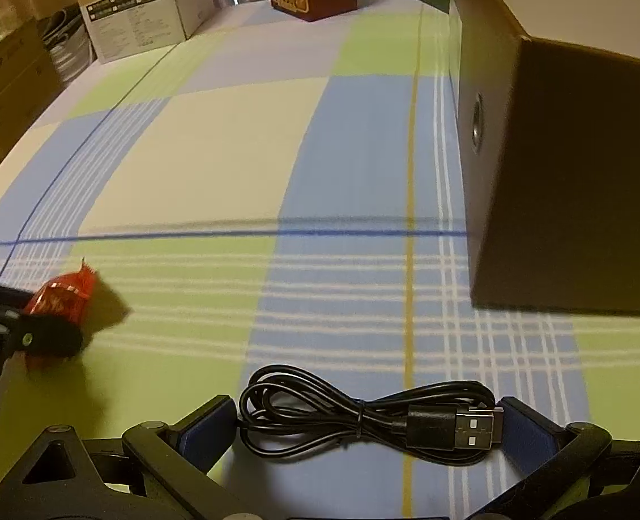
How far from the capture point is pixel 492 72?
0.12m

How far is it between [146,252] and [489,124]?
0.624 ft

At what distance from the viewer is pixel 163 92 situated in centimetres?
36.8

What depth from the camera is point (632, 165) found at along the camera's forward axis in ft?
0.34

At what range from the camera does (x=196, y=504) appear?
0.200ft

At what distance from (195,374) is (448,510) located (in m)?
0.12

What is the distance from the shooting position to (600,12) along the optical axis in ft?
0.79

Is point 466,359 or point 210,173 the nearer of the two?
point 466,359

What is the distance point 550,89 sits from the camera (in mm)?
94

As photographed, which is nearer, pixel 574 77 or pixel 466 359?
pixel 574 77

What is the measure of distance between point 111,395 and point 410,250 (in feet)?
0.53

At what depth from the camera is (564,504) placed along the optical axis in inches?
2.28

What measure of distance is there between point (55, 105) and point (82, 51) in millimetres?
1000

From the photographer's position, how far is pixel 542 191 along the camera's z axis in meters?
0.12

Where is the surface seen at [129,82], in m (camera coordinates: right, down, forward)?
(-0.213, -0.197, 0.407)

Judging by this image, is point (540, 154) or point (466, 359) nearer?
point (540, 154)

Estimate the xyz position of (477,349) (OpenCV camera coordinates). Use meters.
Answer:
(0.065, 0.037, 0.165)

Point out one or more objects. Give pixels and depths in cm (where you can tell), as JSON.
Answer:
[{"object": "coiled black cable", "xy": [367, 421]}, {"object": "brown box", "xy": [622, 180], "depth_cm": 10.8}]
